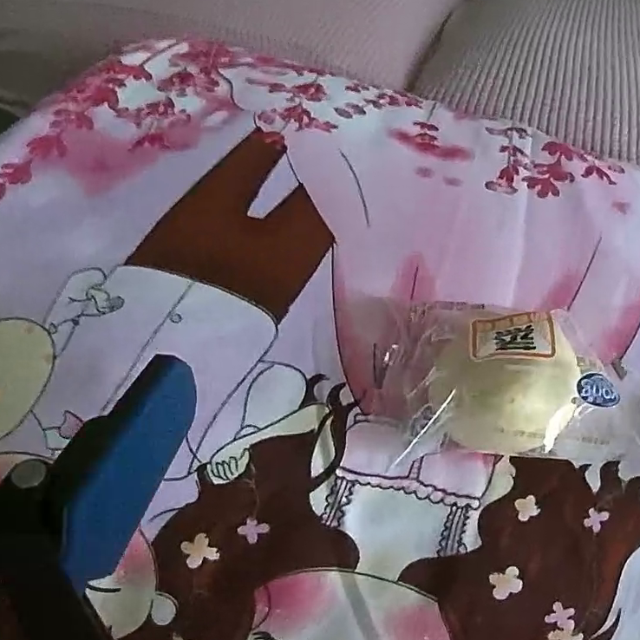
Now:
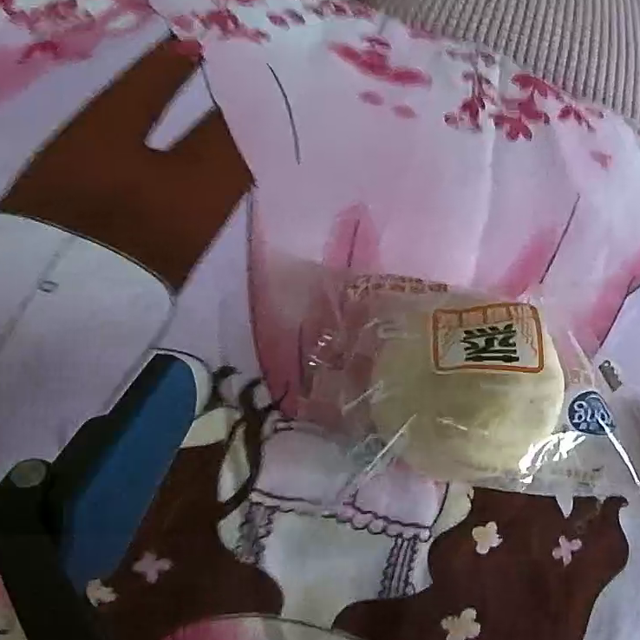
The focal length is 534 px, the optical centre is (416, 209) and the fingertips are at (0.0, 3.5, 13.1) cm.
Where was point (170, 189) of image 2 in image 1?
[269, 247]
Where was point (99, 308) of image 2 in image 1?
[218, 333]
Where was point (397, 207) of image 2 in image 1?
[448, 254]
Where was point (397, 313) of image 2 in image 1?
[445, 324]
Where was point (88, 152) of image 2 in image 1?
[200, 220]
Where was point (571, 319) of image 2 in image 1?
[594, 337]
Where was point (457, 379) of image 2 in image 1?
[489, 364]
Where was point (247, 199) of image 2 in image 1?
[330, 252]
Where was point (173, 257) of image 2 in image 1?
[275, 296]
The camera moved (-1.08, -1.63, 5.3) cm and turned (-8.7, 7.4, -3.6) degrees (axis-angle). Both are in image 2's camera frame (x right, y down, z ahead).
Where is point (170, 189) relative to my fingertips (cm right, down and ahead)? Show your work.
In image 1: (269, 247)
Lens distortion: noticeable, but triangulation still works here
Without the rotation = (269, 247) rotated by (8.7, -7.4, 3.6) degrees = (192, 154)
Parallax in y = 154 - 189 = -35 px
Pixels from centre = 154 - 209 = -55 px
Depth = (focal length * move down - pixels from centre * move ahead) / parallax = (534 * (-1.63) - (-55) * 5.3) / (-35) = (-870.42 - (-291.5)) / (-35) = -578.92 / (-35) = 16.5 cm
Right of the camera: about -8.2 cm
Down from the camera: about -0.7 cm
Offset = (right, down, depth) - fingertips = (-8.2, -0.7, 16.5) - (0.0, 3.5, 13.1) = (-8.2, -4.2, 3.4) cm
Would the fingertips close on that exact spot? no
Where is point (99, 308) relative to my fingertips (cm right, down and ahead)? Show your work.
In image 1: (218, 333)
Lens distortion: noticeable, but triangulation still works here
Without the rotation = (218, 333) rotated by (8.7, -7.4, 3.6) degrees = (135, 239)
Parallax in y = 239 - 308 = -69 px
Pixels from centre = 239 - 209 = 30 px
Depth = (focal length * move down - pixels from centre * move ahead) / parallax = (534 * (-1.63) - 30 * 5.3) / (-69) = (-870.42 - 159) / (-69) = -1029.42 / (-69) = 14.9 cm
Right of the camera: about -10.3 cm
Down from the camera: about 3.2 cm
Offset = (right, down, depth) - fingertips = (-10.3, 3.2, 14.9) - (0.0, 3.5, 13.1) = (-10.3, -0.3, 1.8) cm
Would the fingertips close on that exact spot? no
